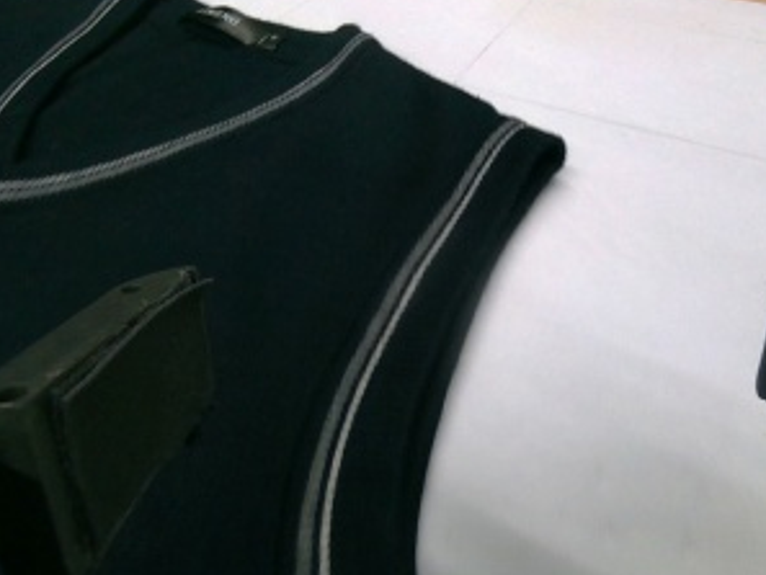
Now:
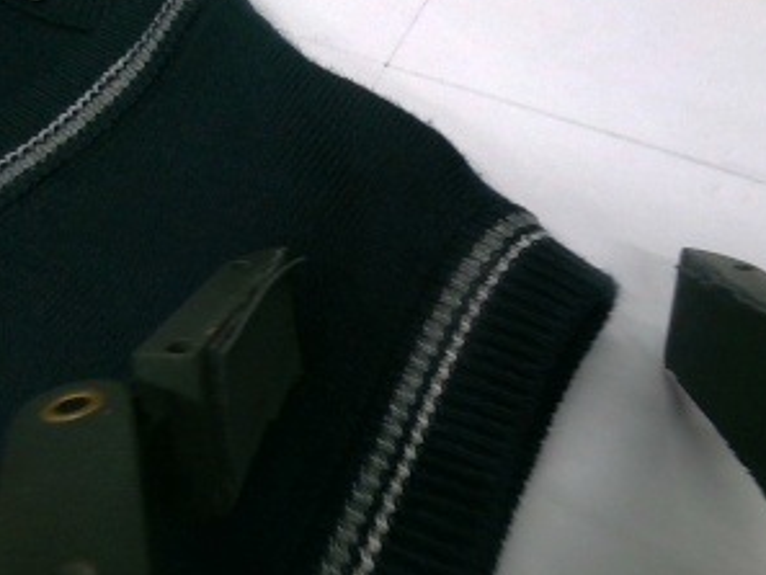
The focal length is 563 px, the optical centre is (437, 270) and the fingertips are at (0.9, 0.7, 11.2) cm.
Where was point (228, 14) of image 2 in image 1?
[376, 51]
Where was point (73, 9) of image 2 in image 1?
[291, 53]
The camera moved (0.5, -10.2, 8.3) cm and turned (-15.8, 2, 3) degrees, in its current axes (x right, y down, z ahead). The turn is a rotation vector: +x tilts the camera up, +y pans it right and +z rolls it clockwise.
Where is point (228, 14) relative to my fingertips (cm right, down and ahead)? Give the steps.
Same point in image 1: (376, 51)
Lens distortion: small
With the camera's turn undone = (376, 51) rotated by (15.8, -2, -3) degrees = (326, -152)
Parallax in y = -152 − 14 = -166 px
Pixels from centre = -152 − 270 = -422 px
Depth = (focal length × move down − pixels from centre × move ahead) / parallax = (563 × (-10.2) − (-422) × 8.3) / (-166) = (-5742.6 − (-3502.6)) / (-166) = -2240 / (-166) = 13.5 cm
Right of the camera = (x − centre x) × depth / focal length = (228 − 437) × 13.5 / 563 = -5.0 cm
Down from the camera = (y − centre y) × depth / focal length = (14 − 270) × 13.5 / 563 = -6.1 cm
Offset = (right, down, depth) − fingertips = (-5.0, -6.1, 13.5) − (0.9, 0.7, 11.2) = (-5.9, -6.8, 2.3) cm
Between the fingers? no
